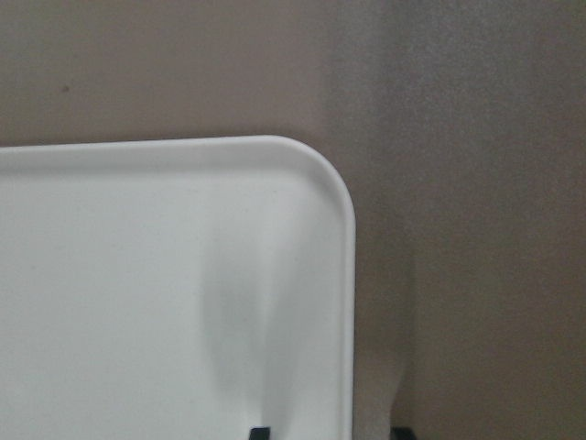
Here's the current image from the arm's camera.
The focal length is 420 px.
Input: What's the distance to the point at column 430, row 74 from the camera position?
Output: Looks like 0.159 m.
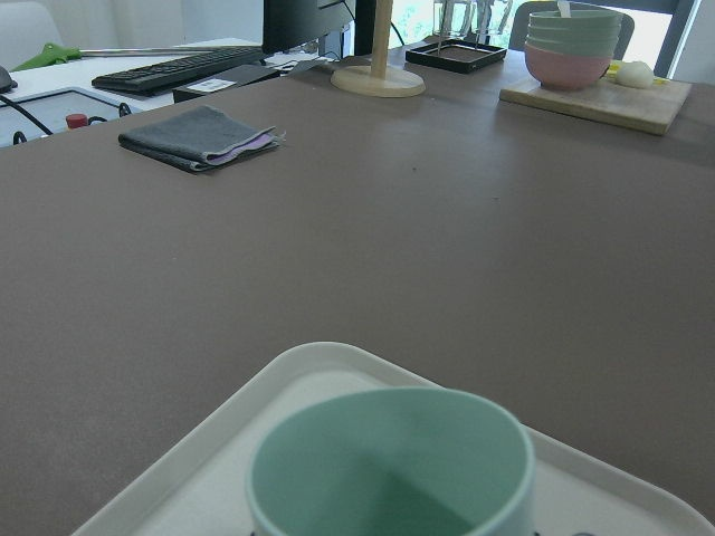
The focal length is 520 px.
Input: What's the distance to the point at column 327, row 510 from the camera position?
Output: Looks like 0.152 m.
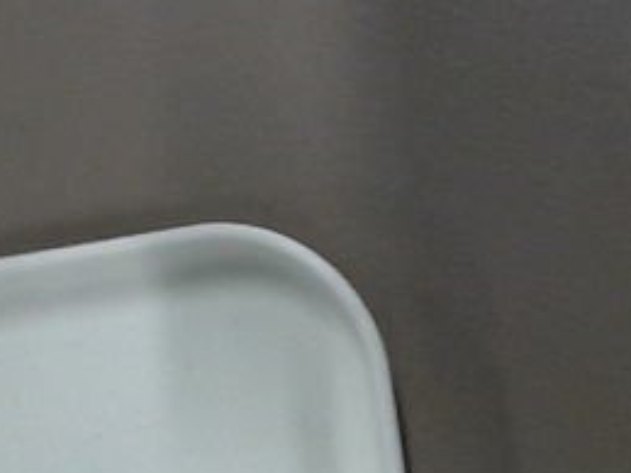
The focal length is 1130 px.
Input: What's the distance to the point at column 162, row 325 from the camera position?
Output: Looks like 0.250 m.
